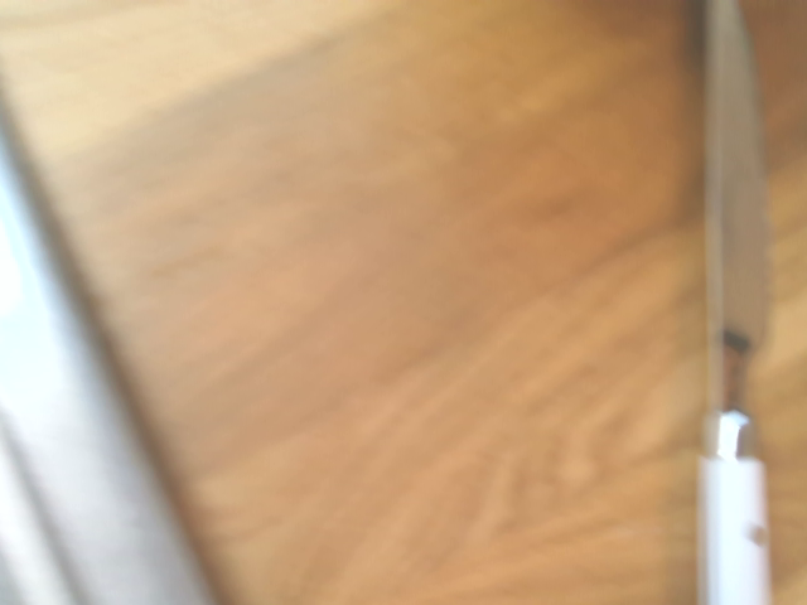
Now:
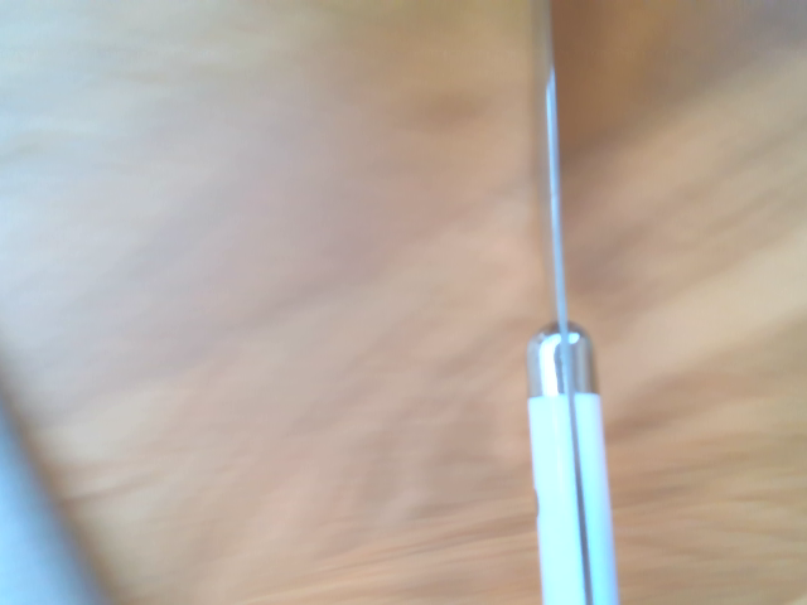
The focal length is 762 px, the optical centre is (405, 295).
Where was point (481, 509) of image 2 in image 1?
[583, 525]
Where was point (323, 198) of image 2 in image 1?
[442, 286]
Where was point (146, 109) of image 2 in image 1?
[299, 223]
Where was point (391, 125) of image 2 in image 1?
[492, 225]
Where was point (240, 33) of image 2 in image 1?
[369, 159]
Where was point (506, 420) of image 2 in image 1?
[598, 453]
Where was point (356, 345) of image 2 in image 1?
[476, 401]
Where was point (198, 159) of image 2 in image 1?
[342, 260]
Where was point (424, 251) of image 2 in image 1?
[524, 323]
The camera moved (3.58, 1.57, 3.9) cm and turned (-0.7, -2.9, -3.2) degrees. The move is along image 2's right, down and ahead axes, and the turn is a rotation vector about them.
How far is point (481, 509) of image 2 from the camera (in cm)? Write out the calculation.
In image 1: (583, 525)
Lens distortion: small
Corrected for the turn = (583, 525) rotated by (0.7, 2.9, 3.2) degrees = (610, 528)
Disparity in x = 610 − 481 = 129 px
Pixels from centre = 610 − 405 = 205 px
Depth = (focal length × move right − pixels from centre × move ahead) ÷ disparity = (762 × 3.58 − 205 × 3.9) ÷ 129 = (2727.96 − 799.5) ÷ 129 = 1928.46 ÷ 129 = 14.9 cm
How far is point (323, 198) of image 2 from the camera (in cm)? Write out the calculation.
In image 1: (442, 286)
Lens distortion: small
Corrected for the turn = (442, 286) rotated by (0.7, 2.9, 3.2) degrees = (481, 280)
Disparity in x = 481 − 323 = 158 px
Pixels from centre = 481 − 405 = 76 px
Depth = (focal length × move right − pixels from centre × move ahead) ÷ disparity = (762 × 3.58 − 76 × 3.9) ÷ 158 = (2727.96 − 296.4) ÷ 158 = 2431.56 ÷ 158 = 15.4 cm
